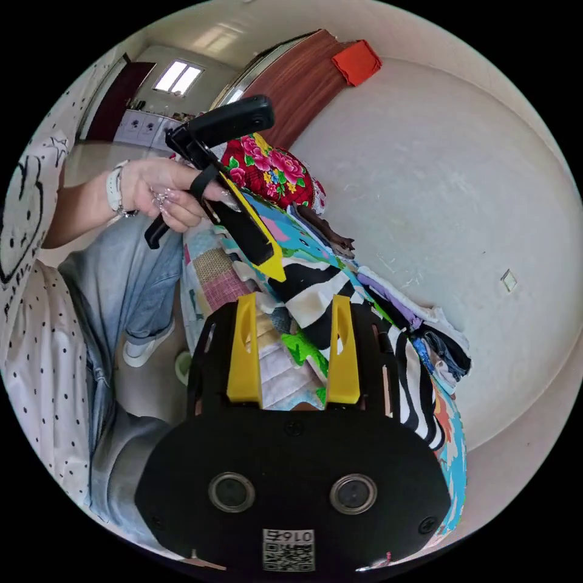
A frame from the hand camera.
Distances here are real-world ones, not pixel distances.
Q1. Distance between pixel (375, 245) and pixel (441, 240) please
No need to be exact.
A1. Close to 43 cm.

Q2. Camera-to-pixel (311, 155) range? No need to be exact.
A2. The camera is 121 cm from pixel (311, 155).

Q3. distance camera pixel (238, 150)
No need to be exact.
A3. Depth: 58 cm.

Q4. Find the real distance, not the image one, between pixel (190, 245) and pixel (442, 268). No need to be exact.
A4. Straight line: 118 cm.

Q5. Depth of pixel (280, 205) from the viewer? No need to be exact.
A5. Somewhere near 87 cm.

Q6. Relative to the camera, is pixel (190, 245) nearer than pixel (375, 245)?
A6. Yes.

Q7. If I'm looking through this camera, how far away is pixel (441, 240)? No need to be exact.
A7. 75 cm, roughly.

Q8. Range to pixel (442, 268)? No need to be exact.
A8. The depth is 77 cm.

